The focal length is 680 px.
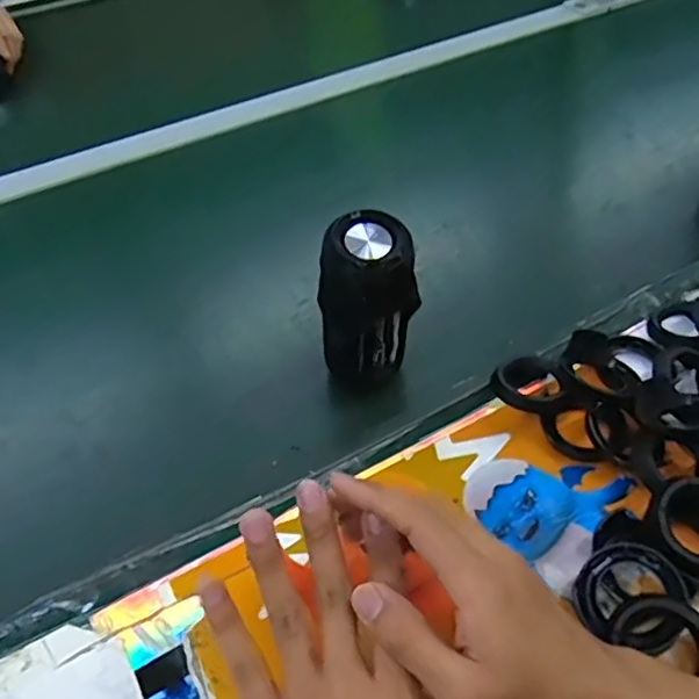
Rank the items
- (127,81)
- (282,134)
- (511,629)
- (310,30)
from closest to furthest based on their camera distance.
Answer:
1. (511,629)
2. (282,134)
3. (127,81)
4. (310,30)

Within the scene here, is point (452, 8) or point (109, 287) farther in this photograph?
point (452, 8)

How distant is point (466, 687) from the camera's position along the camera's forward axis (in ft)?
1.05

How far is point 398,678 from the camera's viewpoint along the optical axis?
33.5 centimetres

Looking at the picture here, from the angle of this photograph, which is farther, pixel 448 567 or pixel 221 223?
pixel 221 223

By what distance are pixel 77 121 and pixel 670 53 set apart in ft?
3.56

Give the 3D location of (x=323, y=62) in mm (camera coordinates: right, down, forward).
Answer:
(-65, -714, 1688)

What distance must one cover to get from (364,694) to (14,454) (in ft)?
1.18

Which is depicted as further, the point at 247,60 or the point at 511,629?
the point at 247,60

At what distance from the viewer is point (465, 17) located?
4.615ft

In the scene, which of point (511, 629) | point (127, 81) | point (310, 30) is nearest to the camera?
point (511, 629)

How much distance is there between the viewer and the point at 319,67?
1.68m

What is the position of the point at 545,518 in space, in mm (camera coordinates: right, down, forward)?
(135, 116, 468)

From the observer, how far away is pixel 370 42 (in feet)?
5.22

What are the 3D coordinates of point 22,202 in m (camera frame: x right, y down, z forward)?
(-0.464, -0.209, 0.966)

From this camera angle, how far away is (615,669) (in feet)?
1.11

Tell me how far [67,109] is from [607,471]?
4.156 feet

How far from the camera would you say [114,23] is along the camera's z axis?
132.1 cm

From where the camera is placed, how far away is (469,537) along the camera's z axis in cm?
35.3

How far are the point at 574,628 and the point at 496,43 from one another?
1.02m

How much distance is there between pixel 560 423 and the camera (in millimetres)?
531

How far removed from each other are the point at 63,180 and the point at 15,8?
465mm

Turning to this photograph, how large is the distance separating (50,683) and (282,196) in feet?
2.56
